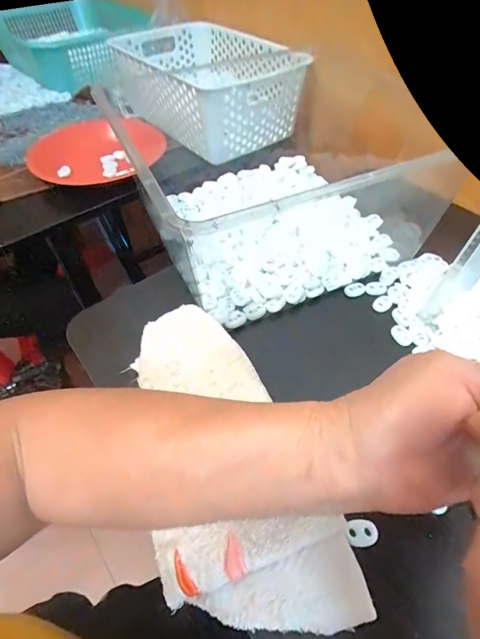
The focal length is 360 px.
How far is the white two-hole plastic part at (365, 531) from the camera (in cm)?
23.7
